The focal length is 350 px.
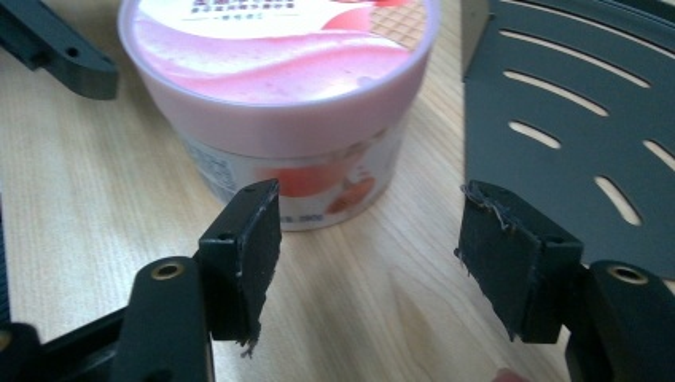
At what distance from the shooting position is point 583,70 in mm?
200

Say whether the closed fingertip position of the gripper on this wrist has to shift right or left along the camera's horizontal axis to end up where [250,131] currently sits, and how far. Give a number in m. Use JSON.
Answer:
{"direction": "left", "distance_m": 0.032}

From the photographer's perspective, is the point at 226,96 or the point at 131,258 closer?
the point at 226,96

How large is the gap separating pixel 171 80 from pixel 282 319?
0.085 metres

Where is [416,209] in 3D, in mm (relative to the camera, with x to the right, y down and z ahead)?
(34, 8, 149)

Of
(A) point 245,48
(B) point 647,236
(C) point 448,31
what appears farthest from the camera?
(C) point 448,31

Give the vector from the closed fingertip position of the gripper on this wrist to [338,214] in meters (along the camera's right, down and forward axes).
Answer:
(-0.008, 0.003, 0.024)

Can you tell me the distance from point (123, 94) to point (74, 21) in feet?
0.266

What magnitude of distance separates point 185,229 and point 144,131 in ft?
0.206

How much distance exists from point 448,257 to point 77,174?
0.166m

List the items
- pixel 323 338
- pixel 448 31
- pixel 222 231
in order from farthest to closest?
pixel 448 31 > pixel 323 338 > pixel 222 231

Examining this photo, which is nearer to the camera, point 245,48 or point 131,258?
point 245,48

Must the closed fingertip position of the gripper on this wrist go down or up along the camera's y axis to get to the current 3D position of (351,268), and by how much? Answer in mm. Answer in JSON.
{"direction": "down", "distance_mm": 24}

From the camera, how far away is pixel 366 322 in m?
0.124

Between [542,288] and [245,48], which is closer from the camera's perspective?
[542,288]

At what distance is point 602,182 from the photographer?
6.24 inches

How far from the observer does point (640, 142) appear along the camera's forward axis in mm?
172

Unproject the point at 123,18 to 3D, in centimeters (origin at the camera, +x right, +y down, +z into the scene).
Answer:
(-6.2, -5.0, 10.0)

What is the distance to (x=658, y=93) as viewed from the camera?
0.192 m

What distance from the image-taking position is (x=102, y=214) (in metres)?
0.145

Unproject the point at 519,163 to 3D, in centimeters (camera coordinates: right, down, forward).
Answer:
(8.7, -1.3, 16.3)

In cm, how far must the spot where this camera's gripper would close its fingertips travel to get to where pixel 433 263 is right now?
4.4

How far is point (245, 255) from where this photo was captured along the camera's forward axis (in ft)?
0.227

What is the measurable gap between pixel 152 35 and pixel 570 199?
0.173 meters

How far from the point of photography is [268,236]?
0.273 ft

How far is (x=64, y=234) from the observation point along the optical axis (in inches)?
5.49

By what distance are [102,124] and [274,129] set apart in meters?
0.130
